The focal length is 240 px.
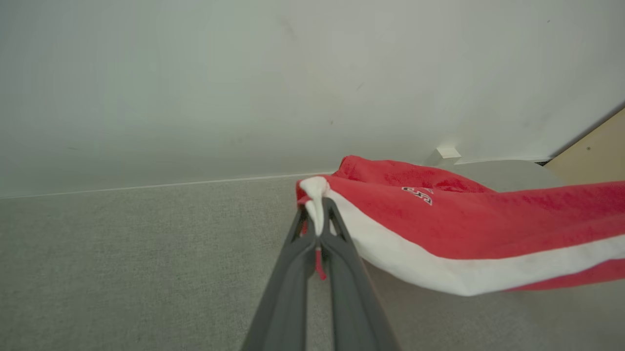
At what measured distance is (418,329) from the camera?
8.00 inches

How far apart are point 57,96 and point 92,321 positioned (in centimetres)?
33.9

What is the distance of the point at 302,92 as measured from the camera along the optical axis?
16.76 inches

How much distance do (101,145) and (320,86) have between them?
37.6 cm

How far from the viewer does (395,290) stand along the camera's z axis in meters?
0.223

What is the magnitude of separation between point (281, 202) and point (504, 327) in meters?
0.253

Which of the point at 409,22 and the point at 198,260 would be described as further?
the point at 409,22

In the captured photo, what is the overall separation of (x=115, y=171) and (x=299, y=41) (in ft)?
1.240

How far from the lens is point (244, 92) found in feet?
1.308

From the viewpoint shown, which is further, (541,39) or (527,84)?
(527,84)

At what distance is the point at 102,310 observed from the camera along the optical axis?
0.163 metres

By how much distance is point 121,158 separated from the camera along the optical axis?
1.336ft

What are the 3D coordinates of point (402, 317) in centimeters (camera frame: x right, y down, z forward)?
(8.0, 12.8, 20.7)

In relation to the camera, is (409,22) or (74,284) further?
(409,22)

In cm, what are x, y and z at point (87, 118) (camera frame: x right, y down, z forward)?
(-33.8, -7.9, 35.5)

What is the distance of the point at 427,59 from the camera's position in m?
0.431

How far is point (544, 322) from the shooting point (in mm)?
239

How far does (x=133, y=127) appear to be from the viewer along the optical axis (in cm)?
38.6

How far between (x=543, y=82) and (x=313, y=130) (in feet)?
1.886

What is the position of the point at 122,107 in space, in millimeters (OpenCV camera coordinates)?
(-285, -96, 361)

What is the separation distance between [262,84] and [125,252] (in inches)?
11.70

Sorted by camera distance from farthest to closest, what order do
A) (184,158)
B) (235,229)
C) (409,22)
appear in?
(184,158)
(409,22)
(235,229)

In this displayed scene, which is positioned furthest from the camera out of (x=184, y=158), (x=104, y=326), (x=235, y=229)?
(x=184, y=158)
